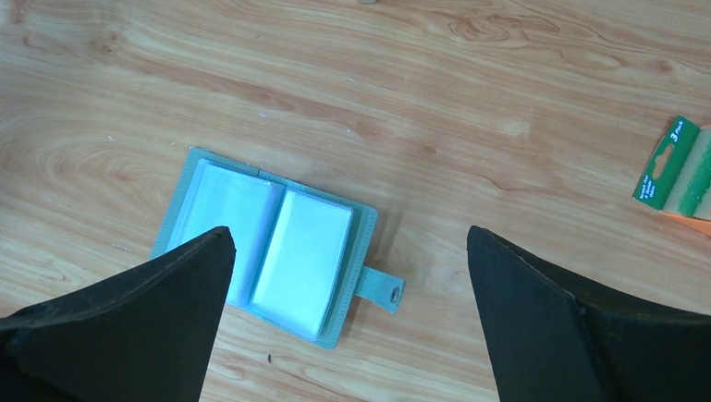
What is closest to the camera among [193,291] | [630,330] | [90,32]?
[630,330]

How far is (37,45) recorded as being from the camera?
325 mm

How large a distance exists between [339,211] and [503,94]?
0.153 meters

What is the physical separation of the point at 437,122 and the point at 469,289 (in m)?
0.126

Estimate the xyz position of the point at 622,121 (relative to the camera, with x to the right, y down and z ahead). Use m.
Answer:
(0.197, -0.059, 0.292)

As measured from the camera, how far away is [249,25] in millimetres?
315

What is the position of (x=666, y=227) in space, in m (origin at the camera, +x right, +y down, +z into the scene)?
(0.223, 0.019, 0.286)

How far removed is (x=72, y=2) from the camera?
32.5 cm

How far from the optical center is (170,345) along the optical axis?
9.9 cm

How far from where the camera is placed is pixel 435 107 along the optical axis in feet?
0.989

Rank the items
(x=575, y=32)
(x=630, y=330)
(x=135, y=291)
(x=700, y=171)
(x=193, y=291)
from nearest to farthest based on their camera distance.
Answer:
(x=630, y=330) < (x=135, y=291) < (x=193, y=291) < (x=700, y=171) < (x=575, y=32)

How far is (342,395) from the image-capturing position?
294 millimetres

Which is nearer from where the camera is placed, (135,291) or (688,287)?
(135,291)

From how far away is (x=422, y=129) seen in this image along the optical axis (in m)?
0.301

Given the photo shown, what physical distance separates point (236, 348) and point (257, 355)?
0.017 metres

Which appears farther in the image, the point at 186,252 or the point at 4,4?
the point at 4,4

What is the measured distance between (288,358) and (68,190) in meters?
0.223

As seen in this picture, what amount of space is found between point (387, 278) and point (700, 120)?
0.840 feet

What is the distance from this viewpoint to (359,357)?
29.5cm

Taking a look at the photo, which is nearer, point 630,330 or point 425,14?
point 630,330

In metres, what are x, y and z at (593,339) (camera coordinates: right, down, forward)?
(0.043, 0.025, 0.072)

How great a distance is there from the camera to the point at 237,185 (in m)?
0.295

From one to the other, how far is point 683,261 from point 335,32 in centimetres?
30.7
